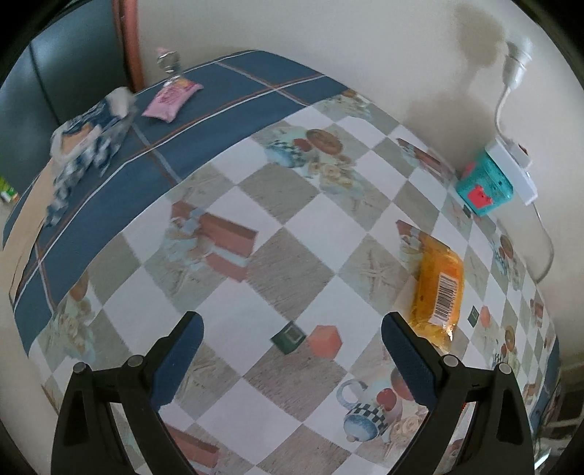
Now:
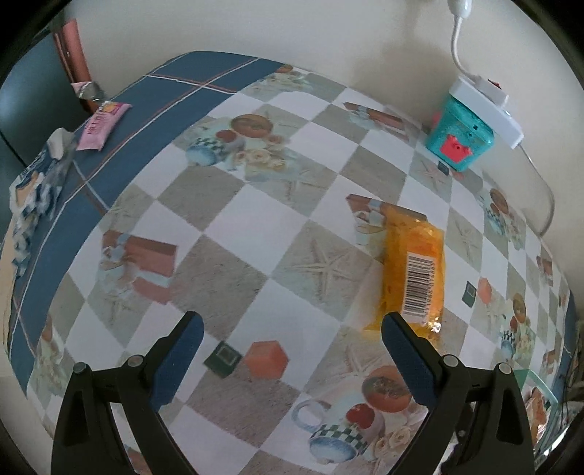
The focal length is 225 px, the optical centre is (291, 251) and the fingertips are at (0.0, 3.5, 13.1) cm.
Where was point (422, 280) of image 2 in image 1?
[448, 294]
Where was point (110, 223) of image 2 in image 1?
[182, 195]
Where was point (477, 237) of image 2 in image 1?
[485, 272]
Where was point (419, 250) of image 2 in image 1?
[448, 272]
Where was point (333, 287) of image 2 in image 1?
[381, 290]
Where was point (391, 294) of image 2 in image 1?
[423, 301]
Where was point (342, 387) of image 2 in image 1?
[377, 372]
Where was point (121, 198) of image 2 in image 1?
[196, 174]
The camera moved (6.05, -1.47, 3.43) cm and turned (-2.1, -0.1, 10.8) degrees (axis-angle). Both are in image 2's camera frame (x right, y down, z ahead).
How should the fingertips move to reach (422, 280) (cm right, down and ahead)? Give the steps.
Same point in image 1: (448, 294)
Lens distortion: too large to triangulate
Depth ≈ 13.6 cm
Right of the camera ≈ 9.1 cm
Down from the camera ≈ 2.0 cm
From the fingertips = (right, down, depth) - fingertips = (9.1, 2.0, 13.6) - (0.0, 3.5, 13.1) = (9.1, -1.5, 0.5) cm
Would closing now pinch that exact spot? no
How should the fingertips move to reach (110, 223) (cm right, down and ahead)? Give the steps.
Same point in image 1: (182, 195)
Lens distortion: too large to triangulate
Depth ≈ 16.9 cm
Right of the camera ≈ -17.9 cm
Down from the camera ≈ -2.8 cm
From the fingertips = (right, down, depth) - fingertips = (-17.9, -2.8, 16.9) - (0.0, 3.5, 13.1) = (-17.9, -6.3, 3.8) cm
Would closing now pinch that exact spot? no
